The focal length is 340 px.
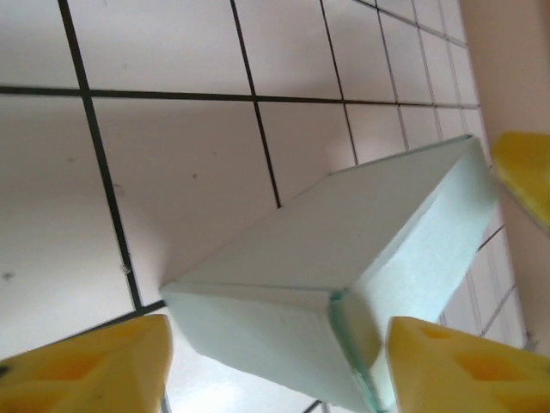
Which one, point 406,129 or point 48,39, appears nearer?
point 48,39

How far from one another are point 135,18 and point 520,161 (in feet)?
0.717

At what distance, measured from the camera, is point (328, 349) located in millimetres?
96

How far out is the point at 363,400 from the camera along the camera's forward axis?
0.320 feet

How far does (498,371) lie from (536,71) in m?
0.650

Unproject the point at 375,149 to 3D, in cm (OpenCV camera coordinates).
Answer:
(9.4, -5.4, 31.1)

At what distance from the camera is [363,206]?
6.11 inches

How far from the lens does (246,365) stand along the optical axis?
14.1cm

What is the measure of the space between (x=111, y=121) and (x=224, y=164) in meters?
0.063

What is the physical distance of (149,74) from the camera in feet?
0.556

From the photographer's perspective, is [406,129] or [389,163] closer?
[389,163]

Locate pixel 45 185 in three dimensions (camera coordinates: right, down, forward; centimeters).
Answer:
(-9.1, -0.9, 13.4)

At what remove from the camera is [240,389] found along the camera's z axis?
0.182 m

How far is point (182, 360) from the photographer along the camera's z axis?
16.3 centimetres

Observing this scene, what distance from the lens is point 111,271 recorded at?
14.6 cm

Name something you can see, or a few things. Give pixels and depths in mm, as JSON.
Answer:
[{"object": "box", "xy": [344, 249], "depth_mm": 118}]

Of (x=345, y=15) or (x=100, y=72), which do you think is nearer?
(x=100, y=72)

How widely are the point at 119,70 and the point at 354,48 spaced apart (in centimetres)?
22.2
